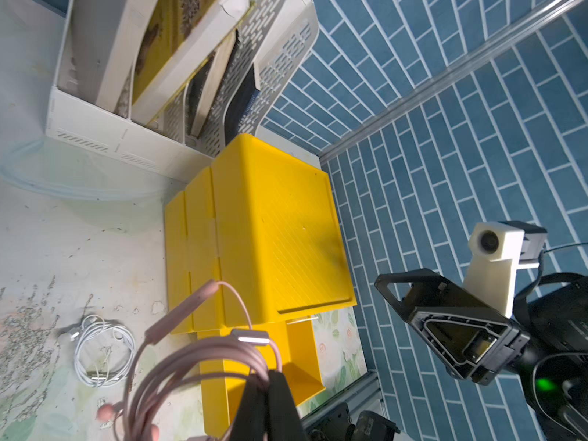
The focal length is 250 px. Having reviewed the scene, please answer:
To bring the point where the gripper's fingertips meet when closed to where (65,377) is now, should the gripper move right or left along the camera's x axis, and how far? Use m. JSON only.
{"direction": "left", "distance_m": 0.259}

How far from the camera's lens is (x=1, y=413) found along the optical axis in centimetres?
20.6

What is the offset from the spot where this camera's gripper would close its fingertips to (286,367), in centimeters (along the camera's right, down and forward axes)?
(-0.4, 18.2, 32.1)

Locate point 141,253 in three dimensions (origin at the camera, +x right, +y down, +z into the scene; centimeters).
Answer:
(-24.1, 4.9, 36.1)

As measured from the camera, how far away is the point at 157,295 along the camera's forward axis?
0.359 m

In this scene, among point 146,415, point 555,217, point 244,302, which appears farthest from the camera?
point 555,217

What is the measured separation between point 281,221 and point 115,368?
0.286 meters

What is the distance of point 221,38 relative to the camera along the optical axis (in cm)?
32.3

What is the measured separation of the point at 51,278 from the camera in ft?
0.885

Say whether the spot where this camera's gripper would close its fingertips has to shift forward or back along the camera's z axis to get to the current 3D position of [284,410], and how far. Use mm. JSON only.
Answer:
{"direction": "back", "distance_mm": 23}

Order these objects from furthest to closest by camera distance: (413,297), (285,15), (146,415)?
(285,15) > (413,297) > (146,415)

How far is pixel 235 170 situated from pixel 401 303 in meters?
0.236

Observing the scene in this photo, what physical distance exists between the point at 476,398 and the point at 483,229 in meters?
0.607

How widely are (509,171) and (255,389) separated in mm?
807

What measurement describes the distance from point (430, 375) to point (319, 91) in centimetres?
79.9

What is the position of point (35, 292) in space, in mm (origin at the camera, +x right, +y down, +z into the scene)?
(-309, 80, 255)

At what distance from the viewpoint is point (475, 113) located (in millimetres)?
726

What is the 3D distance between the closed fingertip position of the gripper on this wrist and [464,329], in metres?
0.226

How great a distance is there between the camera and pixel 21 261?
0.833 ft

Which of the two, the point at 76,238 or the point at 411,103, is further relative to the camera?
the point at 411,103

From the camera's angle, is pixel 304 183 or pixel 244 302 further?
pixel 304 183

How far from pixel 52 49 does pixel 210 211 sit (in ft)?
1.175

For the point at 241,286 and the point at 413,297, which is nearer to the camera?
the point at 241,286

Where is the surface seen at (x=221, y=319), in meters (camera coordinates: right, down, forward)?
(-0.084, 0.107, 0.270)

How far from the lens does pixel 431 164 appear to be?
0.775m

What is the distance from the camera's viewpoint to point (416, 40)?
0.653 m

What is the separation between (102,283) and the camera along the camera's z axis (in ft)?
1.014
